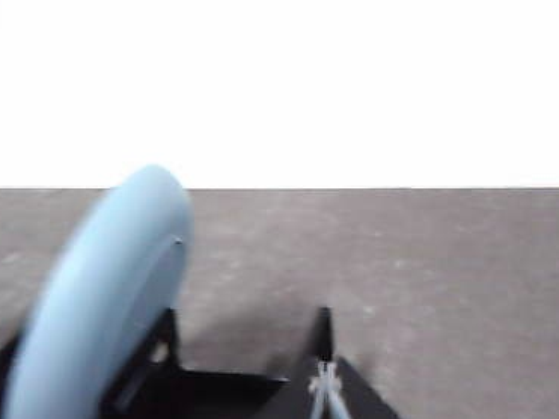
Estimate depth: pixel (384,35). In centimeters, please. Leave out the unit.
77.9
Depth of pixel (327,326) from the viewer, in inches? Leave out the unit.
18.0
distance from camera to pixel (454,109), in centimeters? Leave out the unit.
79.2
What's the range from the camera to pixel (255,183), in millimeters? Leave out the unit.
896
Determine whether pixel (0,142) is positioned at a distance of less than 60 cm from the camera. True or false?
False.
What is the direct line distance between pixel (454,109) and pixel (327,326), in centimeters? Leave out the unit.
42.5
